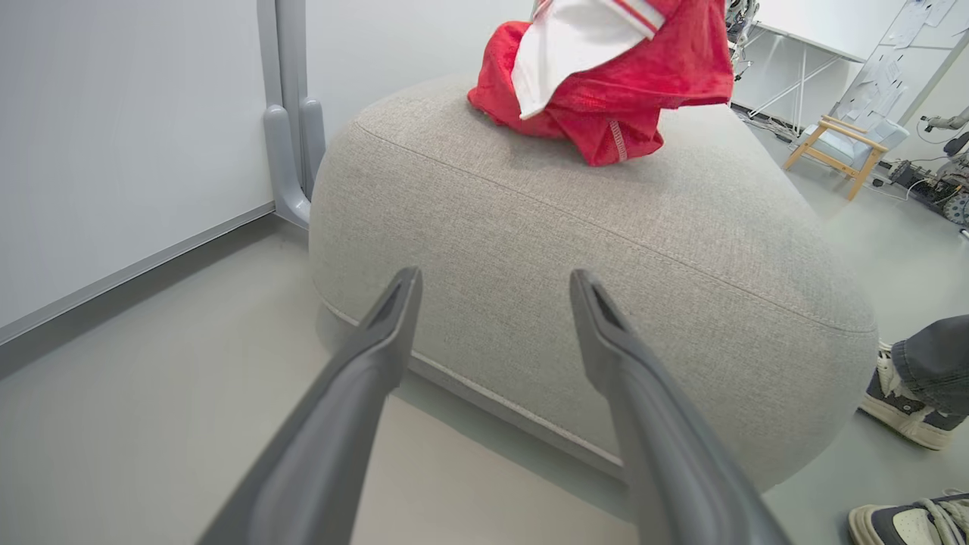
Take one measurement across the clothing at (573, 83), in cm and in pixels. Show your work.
Physical size ≈ 21.0 cm
Edge pixels: (476, 83), (733, 83)
Size in the image = 733 − 476 = 257 px
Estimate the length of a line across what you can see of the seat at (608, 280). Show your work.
Physical size ≈ 52.5 cm
Edge pixels: (309, 243), (874, 314)
Size in the image = √((874 − 309)² + (314 − 243)²) = 569 px
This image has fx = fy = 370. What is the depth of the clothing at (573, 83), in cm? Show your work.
Distance from the camera = focal length × physical size ÷ size in the image = 370 × 21.0 ÷ 257 = 30.2 cm
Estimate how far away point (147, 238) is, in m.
0.452
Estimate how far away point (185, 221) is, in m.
0.487
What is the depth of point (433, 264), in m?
0.330
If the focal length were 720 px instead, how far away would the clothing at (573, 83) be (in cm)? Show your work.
Distance from the camera = focal length × physical size ÷ size in the image = 720 × 21.0 ÷ 257 = 58.8 cm
